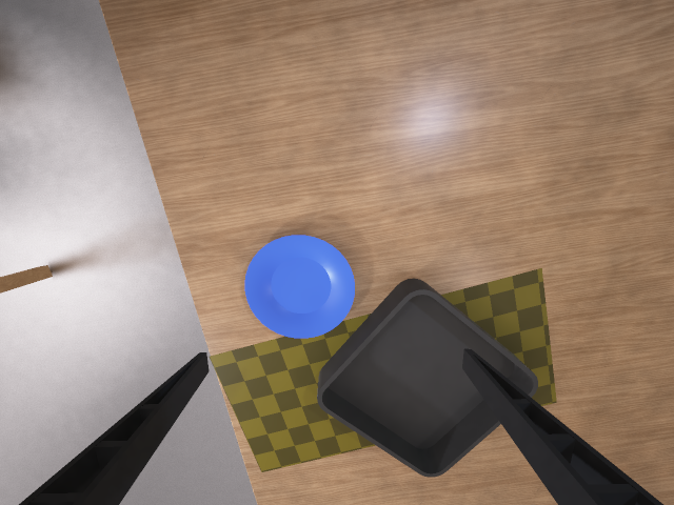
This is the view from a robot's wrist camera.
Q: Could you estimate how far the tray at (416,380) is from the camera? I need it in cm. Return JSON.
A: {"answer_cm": 42.0}
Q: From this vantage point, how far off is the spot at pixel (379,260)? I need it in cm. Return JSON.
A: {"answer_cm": 37.8}
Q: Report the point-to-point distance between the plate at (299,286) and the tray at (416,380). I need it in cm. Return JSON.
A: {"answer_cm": 23.6}
